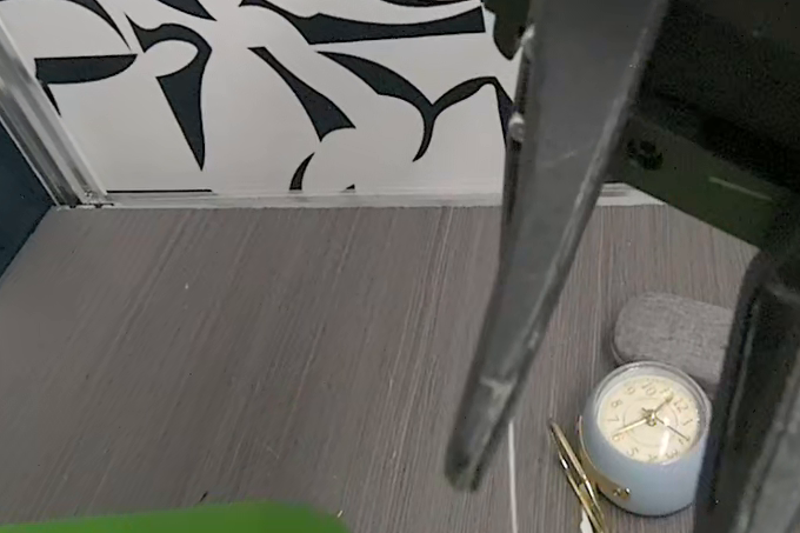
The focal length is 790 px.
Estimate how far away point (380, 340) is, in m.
0.637
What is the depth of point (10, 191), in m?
0.799
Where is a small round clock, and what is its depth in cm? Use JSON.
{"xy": [642, 421], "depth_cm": 49.7}
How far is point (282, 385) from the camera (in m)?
0.618
